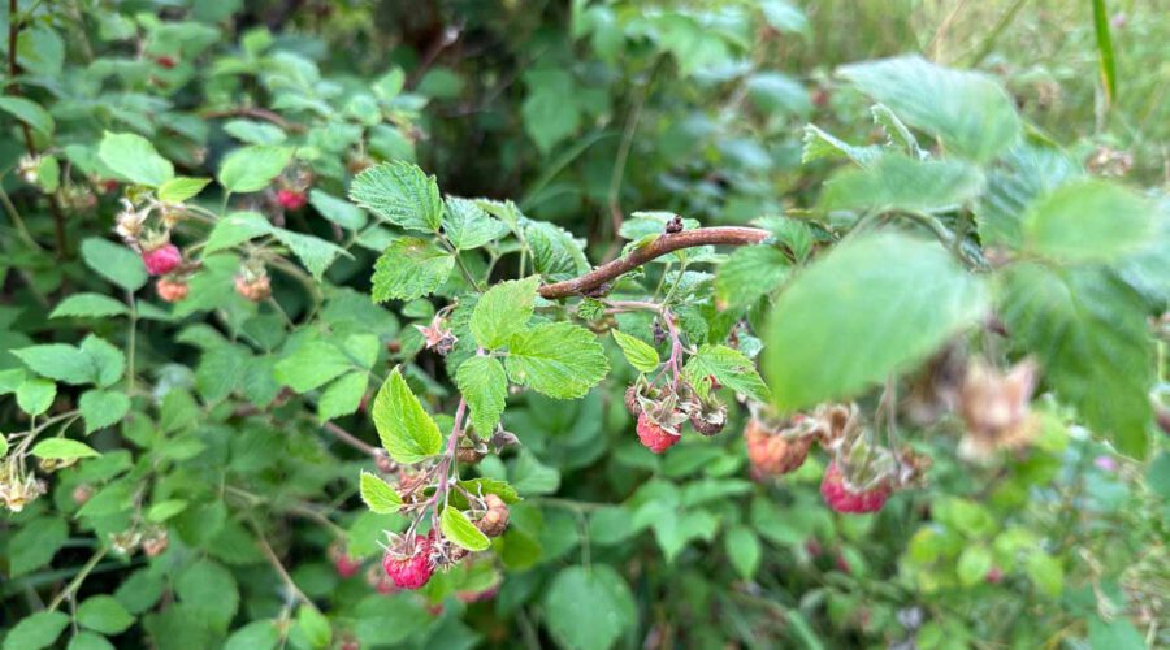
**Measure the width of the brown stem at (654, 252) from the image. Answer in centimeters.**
Something like 0.4 centimeters.

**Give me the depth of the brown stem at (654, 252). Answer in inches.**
Roughly 9.6 inches from the viewpoint.

